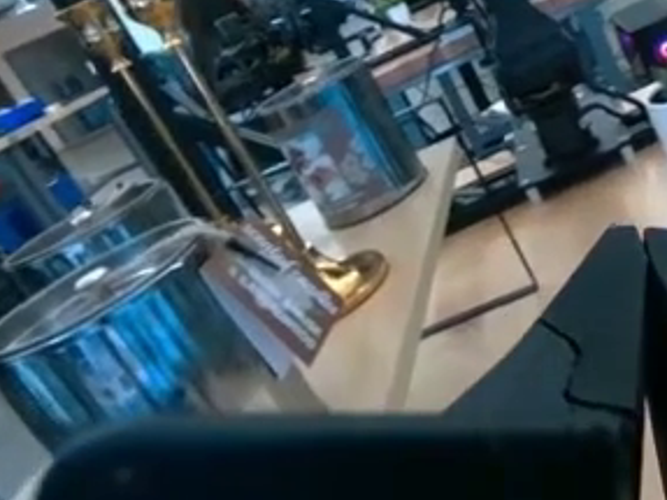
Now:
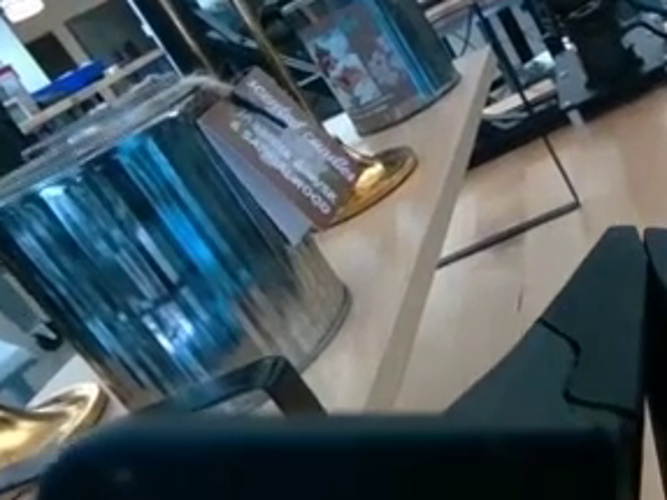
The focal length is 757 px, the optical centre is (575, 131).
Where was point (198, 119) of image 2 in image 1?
[200, 269]
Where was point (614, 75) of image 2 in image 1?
[572, 155]
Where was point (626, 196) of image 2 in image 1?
hidden
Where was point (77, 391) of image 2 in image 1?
out of view
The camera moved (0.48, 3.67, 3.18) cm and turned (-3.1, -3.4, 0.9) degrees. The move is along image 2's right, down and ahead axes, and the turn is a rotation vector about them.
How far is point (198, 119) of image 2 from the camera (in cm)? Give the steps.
Same point in image 1: (200, 269)
Lens distortion: small
Corrected for the turn = (200, 269) rotated by (3.1, 3.4, -0.9) degrees = (259, 229)
Shift in y = 229 - 119 = 110 px
Pixels from centre = 229 - 131 = 98 px
Depth = (focal length * move down - pixels from centre * move ahead) / shift = (757 * 3.67 - 98 * 3.18) / 110 = (2778.19 - 311.64) / 110 = 2466.55 / 110 = 22.4 cm
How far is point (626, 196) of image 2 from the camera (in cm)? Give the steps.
Same point in image 1: hidden, so can't triangulate
Depth ≈ 57.7 cm
